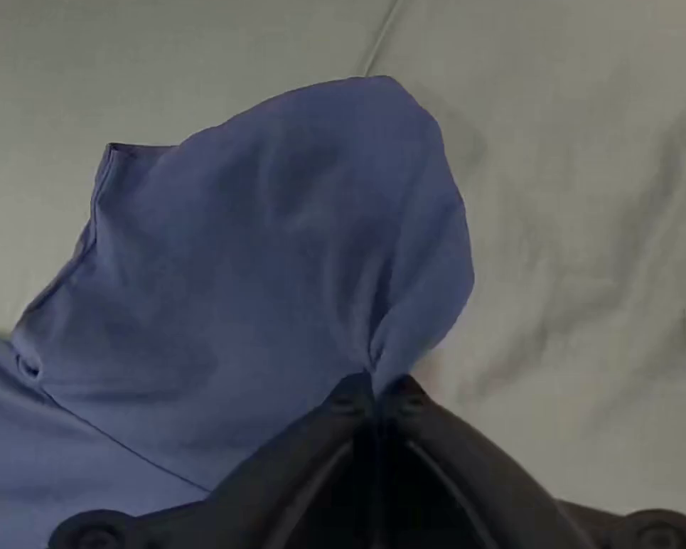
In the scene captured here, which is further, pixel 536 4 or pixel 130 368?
pixel 536 4

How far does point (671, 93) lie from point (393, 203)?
19.4 cm

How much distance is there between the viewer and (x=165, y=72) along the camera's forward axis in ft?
0.69

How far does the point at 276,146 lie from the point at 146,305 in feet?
0.30

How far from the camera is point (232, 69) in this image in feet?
0.67

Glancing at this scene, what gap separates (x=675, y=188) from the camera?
0.15 metres

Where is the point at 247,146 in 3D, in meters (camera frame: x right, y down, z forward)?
(-0.045, -0.058, 0.178)

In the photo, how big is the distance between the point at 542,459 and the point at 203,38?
287mm

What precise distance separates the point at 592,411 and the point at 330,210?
0.434 feet

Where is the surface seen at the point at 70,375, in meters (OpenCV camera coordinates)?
(-0.121, 0.049, 0.153)

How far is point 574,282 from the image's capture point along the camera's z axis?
144 mm

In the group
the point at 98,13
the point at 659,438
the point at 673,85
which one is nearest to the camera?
the point at 659,438

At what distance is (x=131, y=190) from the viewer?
18.4cm

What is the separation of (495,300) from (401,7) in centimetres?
19.0

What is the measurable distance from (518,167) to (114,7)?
0.34 metres

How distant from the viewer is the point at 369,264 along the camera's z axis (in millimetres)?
161

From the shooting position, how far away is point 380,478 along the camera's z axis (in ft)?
0.30

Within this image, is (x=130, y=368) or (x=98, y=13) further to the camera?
(x=98, y=13)

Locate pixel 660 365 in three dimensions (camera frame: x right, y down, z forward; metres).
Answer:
(0.126, 0.042, 0.128)

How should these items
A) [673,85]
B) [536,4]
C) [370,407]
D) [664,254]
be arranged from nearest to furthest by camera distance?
[370,407]
[664,254]
[673,85]
[536,4]

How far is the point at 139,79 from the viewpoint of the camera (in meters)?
0.21

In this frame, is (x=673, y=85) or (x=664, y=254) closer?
(x=664, y=254)

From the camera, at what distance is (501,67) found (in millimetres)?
187
